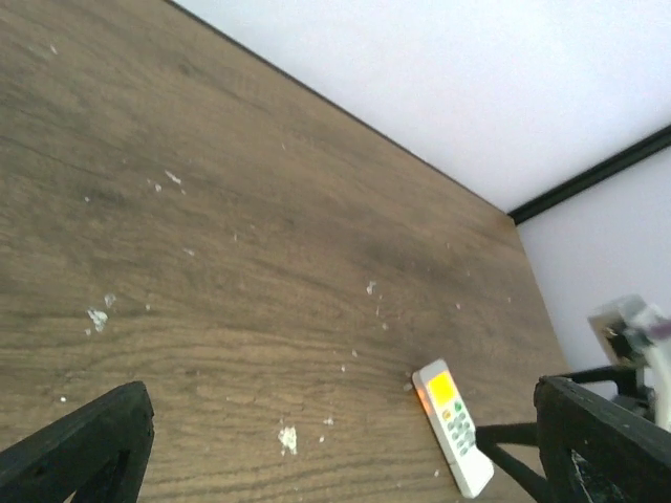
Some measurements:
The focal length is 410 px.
How far does pixel x=254, y=434 lie from the point of view of this shot? I need it in centimeters.
roughly 29.7 centimetres
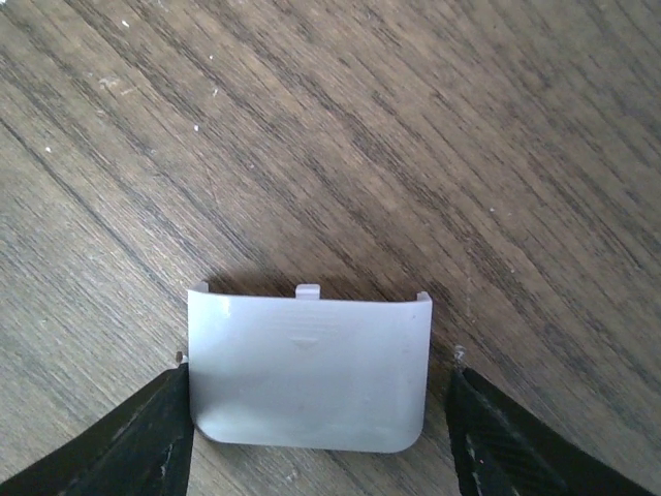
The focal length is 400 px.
How far does pixel x=511, y=330 lie from the point of view of this shot? I need it in centimeters.
roughly 9.4 centimetres
